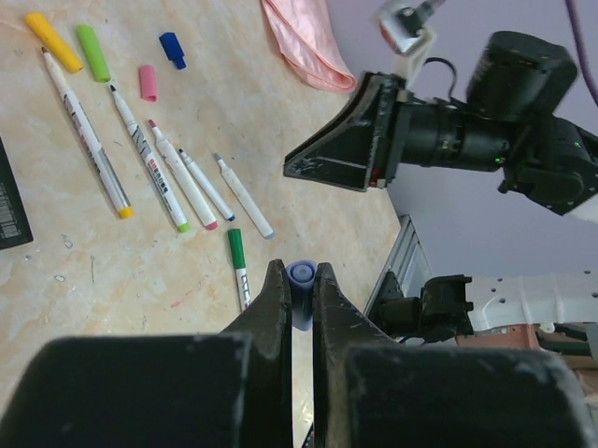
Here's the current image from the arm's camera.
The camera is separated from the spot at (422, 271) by 0.851 metres.
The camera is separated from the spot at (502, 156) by 0.334 metres.
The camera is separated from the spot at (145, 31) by 0.341 metres.
